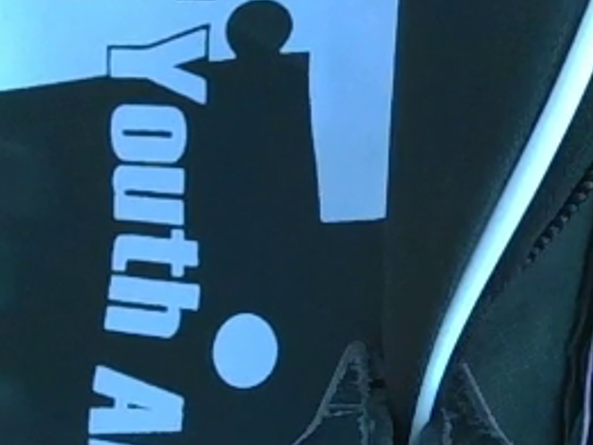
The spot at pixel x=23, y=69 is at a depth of 209 mm.
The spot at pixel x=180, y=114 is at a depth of 191 mm.
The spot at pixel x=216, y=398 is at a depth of 182 mm.
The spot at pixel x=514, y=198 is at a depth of 116 mm.
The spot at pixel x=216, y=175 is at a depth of 186 mm.
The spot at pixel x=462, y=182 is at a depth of 121 mm.
